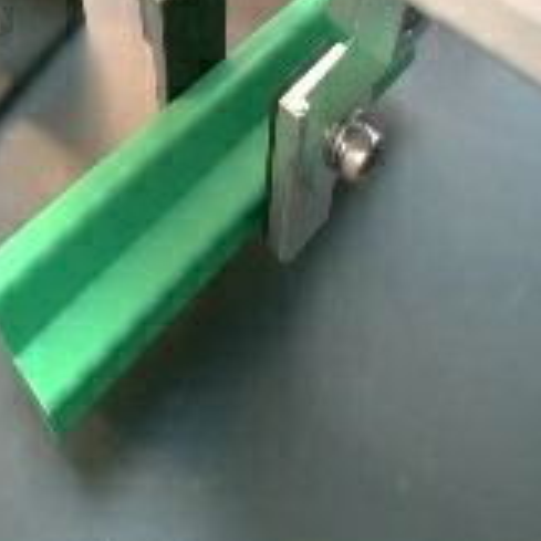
What depth does the camera see the point at 8,24 at? [m]

0.197 m

i need the depth for the point at 303,297
[m]

0.156 m

Is the point at 71,393 set back farther from the camera than the point at 479,270? (yes/no)

no

Depth of the point at 190,1 from the viewer? [m]

0.128 m

0.068 m: is the point at 376,14 farther than that from the camera? (yes/no)

yes

Estimate depth: the point at 180,58. [m]

0.134 m

Distance of the point at 190,1 relative to the point at 180,58? [m]

0.011 m

